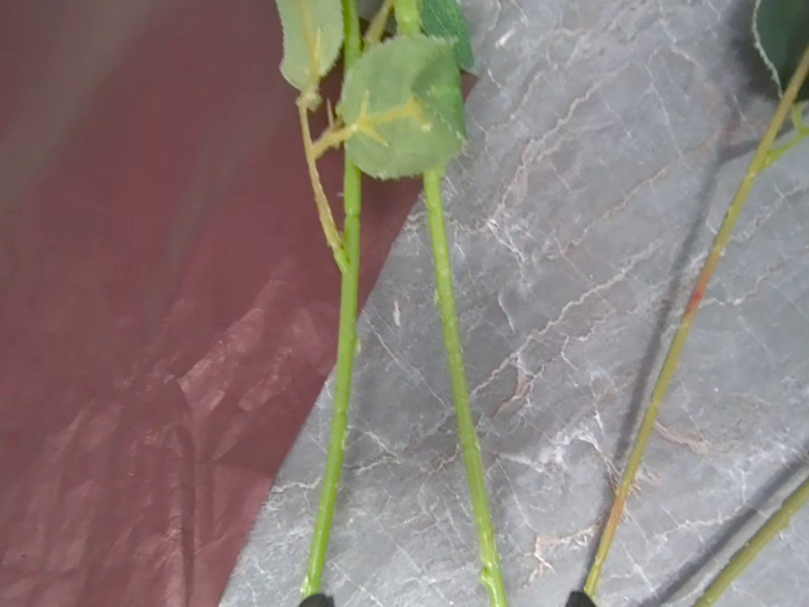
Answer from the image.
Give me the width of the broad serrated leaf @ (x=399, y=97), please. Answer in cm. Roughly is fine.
That'd be about 4 cm.
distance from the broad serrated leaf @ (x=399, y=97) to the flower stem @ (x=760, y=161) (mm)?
Looks like 113 mm.
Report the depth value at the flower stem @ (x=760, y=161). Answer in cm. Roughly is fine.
The flower stem @ (x=760, y=161) sits about 15 cm away.
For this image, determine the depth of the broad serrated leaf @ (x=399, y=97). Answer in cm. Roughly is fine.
14 cm or so.
